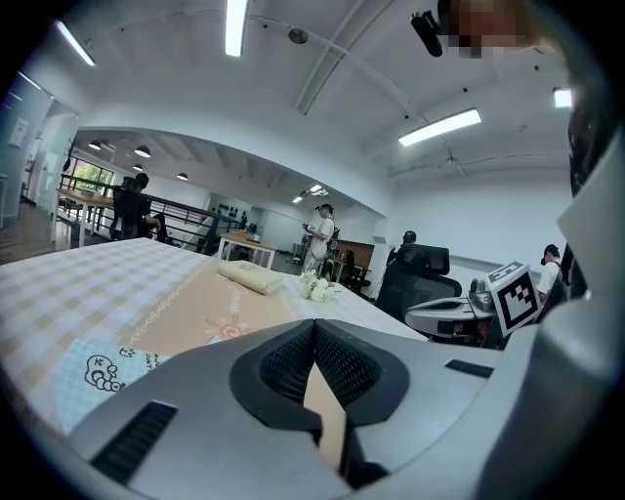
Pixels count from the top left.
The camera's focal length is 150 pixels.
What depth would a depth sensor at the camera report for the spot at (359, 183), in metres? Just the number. 3.23
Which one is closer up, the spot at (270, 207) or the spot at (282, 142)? spot at (282, 142)
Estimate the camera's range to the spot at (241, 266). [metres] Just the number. 0.56
